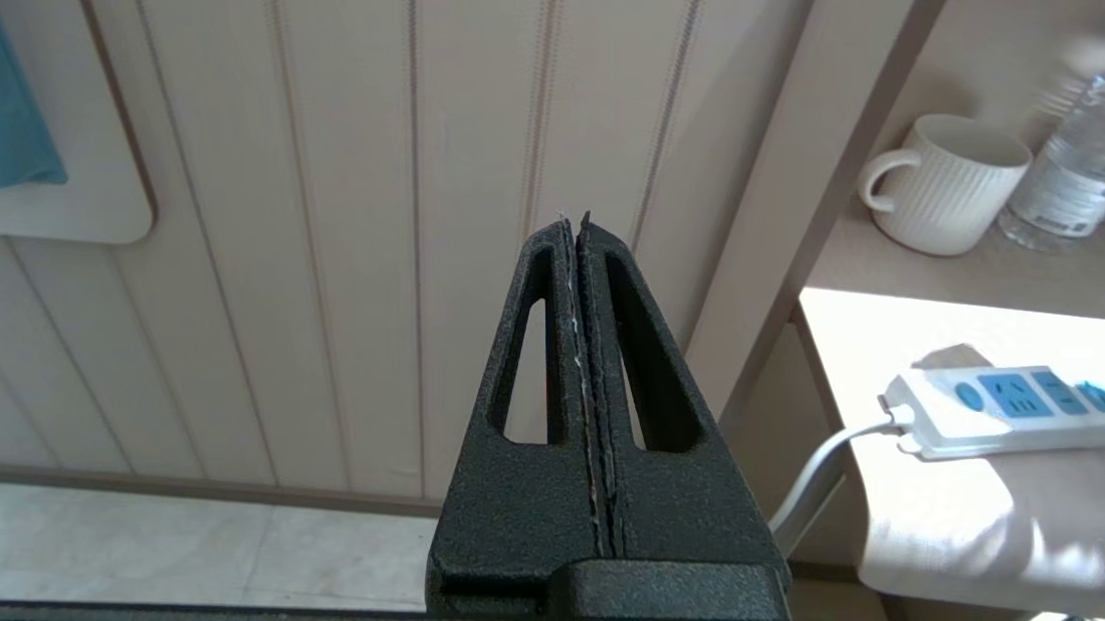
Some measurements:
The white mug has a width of 10 cm.
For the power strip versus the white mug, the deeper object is the white mug.
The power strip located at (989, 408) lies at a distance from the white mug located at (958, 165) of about 20 cm.
